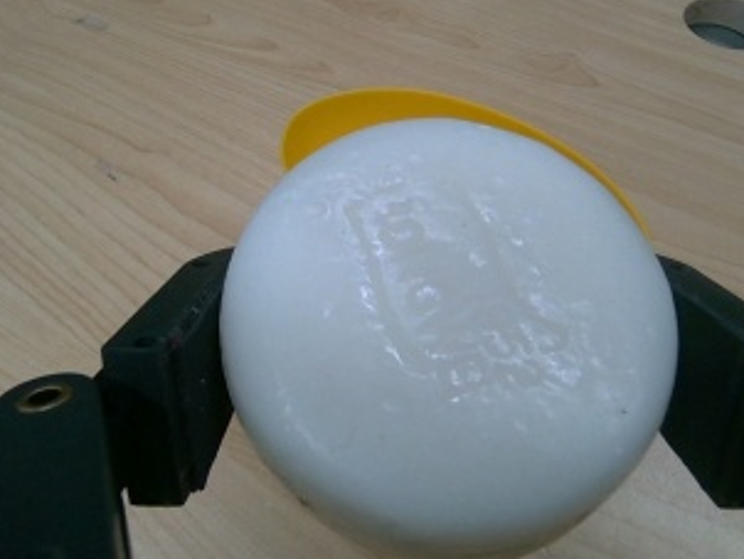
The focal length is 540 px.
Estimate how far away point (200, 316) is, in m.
0.074
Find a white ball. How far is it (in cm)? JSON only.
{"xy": [449, 326], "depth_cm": 6.1}
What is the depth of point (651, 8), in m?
0.310
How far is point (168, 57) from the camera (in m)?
0.298
